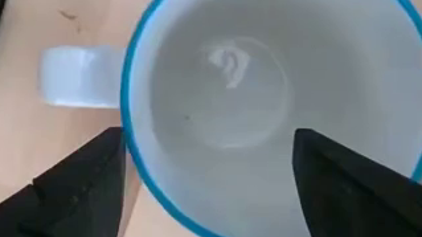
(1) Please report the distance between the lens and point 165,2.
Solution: Looking through the camera, point 165,2 is about 11.1 centimeters away.
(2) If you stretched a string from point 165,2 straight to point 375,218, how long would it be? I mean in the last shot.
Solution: The distance from point 165,2 to point 375,218 is 7.0 centimeters.
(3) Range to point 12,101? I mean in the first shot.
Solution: Point 12,101 is at a depth of 21.0 centimeters.
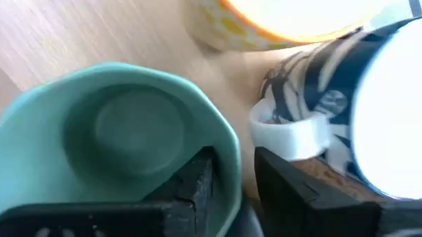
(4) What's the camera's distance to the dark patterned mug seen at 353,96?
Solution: Looking through the camera, the dark patterned mug seen at 353,96 is about 9.1 centimeters away.
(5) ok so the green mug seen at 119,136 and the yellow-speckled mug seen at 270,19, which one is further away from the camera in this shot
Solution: Of the green mug seen at 119,136 and the yellow-speckled mug seen at 270,19, the one farther from the camera is the green mug.
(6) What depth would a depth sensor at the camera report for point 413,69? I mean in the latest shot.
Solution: In camera coordinates, point 413,69 has a depth of 9.4 centimeters.
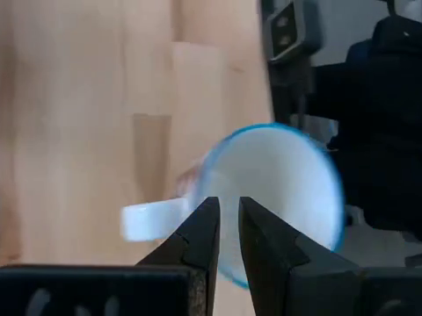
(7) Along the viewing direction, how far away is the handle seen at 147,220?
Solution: The handle seen at 147,220 lies at roughly 13.5 centimeters from the camera.
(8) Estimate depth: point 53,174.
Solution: From the lens, point 53,174 is about 20.5 centimeters away.
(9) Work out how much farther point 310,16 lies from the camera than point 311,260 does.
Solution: Along the optical axis, point 310,16 is offset behind point 311,260 by 18.6 centimeters.
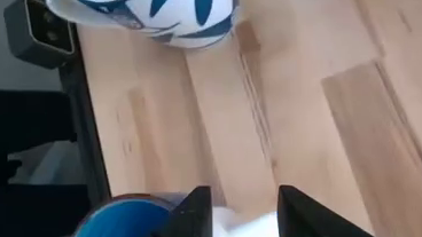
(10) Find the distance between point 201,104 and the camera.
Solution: Seen from the camera, point 201,104 lies at a depth of 28.4 centimeters.
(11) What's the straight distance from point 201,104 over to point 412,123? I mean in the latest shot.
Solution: The straight-line distance between point 201,104 and point 412,123 is 14.4 centimeters.
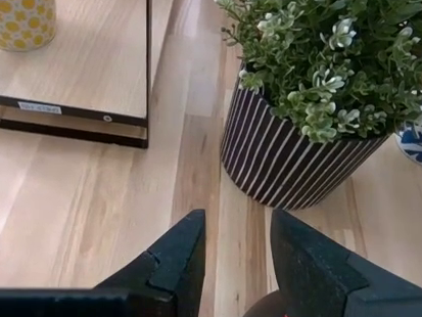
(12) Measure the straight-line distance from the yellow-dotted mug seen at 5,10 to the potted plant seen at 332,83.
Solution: The yellow-dotted mug seen at 5,10 and the potted plant seen at 332,83 are 27.9 centimeters apart.
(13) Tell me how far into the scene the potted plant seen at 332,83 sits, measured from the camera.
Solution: From the lens, the potted plant seen at 332,83 is about 18.4 centimeters away.
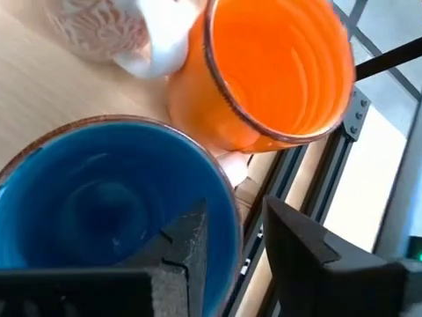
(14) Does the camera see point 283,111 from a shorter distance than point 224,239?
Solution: No
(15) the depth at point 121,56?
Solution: From the lens, point 121,56 is about 17.1 centimeters away.
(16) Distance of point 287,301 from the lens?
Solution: Relative to the camera, point 287,301 sits at a depth of 8.0 centimeters.
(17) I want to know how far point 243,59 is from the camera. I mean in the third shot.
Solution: The scene depth at point 243,59 is 28.1 centimeters.
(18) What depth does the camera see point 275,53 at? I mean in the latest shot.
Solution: From the look of it, point 275,53 is 18.6 centimeters from the camera.
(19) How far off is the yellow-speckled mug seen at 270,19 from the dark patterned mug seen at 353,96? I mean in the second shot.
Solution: The direct distance between the dark patterned mug seen at 353,96 and the yellow-speckled mug seen at 270,19 works out to 4.8 centimeters.
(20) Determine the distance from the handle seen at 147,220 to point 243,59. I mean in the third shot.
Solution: Measured in 3D, the distance from the handle seen at 147,220 to point 243,59 is 20.3 centimeters.
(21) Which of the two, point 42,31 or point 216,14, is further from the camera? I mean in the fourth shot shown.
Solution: As for point 42,31 and point 216,14, the farther away is point 42,31.
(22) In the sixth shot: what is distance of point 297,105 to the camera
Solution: The distance between the lens and point 297,105 is 18.0 centimeters.
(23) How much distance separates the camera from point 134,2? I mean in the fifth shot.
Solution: Looking through the camera, point 134,2 is about 40.2 centimeters away.
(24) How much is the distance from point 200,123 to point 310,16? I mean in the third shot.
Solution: The segment joining point 200,123 and point 310,16 has a length of 13.2 centimeters.
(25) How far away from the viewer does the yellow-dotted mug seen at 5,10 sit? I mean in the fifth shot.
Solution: The yellow-dotted mug seen at 5,10 has a depth from the camera of 28.7 centimeters.
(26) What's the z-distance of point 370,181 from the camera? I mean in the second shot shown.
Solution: The scene depth at point 370,181 is 9.9 centimeters.
